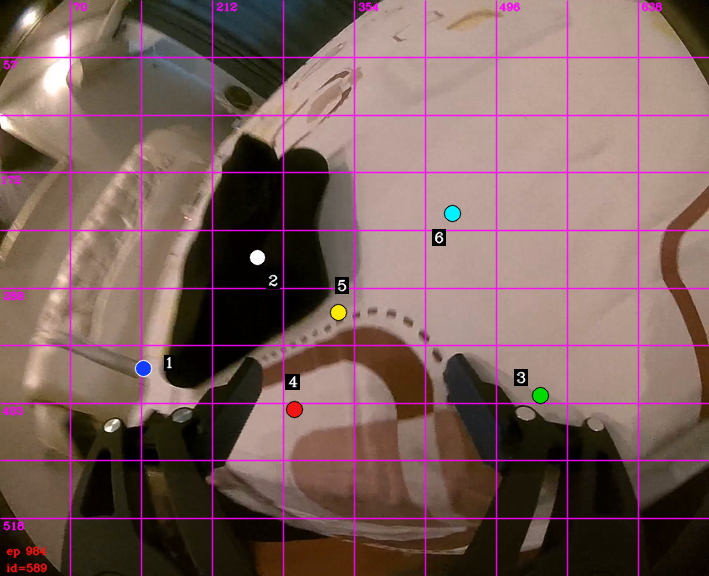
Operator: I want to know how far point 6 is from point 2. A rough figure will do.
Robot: Around 5 inches.
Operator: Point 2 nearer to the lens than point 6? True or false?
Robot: False.
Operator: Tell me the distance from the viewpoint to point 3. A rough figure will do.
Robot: Around 3 inches.
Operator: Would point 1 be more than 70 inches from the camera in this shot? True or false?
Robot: False.
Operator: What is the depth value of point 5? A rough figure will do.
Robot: Around 7 inches.
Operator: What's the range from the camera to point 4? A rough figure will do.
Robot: Around 6 inches.
